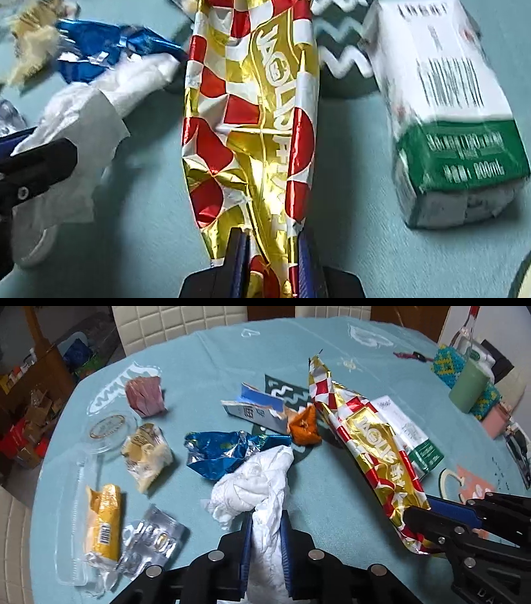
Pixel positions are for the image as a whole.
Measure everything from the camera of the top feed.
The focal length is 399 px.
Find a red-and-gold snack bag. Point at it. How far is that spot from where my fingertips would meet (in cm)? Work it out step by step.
Where the fingertips would meet: at (272, 257), depth ≈ 12.9 cm
Red-and-gold snack bag: at (252, 96), depth ≈ 14.4 cm
Ahead = object depth - fingertip depth = 14.4 - 12.9 = 1.5 cm
Right of the fingertips ≈ -0.7 cm
Down from the fingertips ≈ -5.5 cm
Total distance = √(ahead² + right² + down²) = √(1.5² + (-0.7)² + (-5.5)²) = 5.7 cm
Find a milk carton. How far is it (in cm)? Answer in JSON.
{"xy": [452, 110], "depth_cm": 14.0}
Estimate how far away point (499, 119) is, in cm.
13.6
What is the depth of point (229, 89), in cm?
14.6
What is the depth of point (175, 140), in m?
0.205
